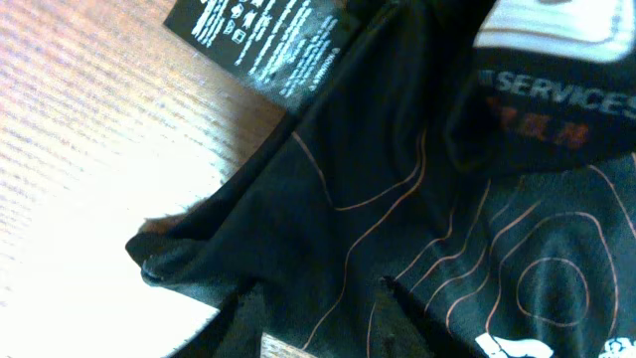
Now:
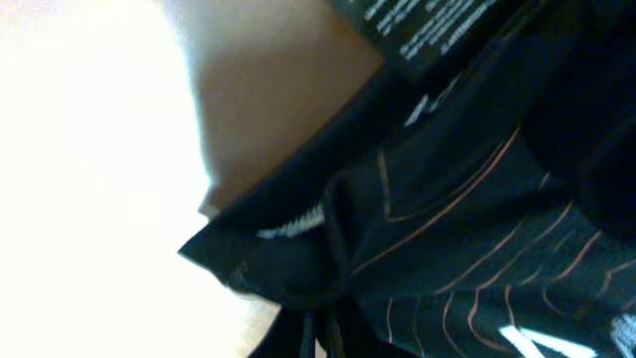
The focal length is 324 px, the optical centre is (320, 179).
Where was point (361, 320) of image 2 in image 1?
on the gripper
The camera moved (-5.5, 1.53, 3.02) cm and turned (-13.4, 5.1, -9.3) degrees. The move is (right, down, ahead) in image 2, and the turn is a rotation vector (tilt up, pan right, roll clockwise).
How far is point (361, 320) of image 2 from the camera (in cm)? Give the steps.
Same point in image 1: it moves with the camera, so can't triangulate
Depth by eye ≈ 6.8 cm
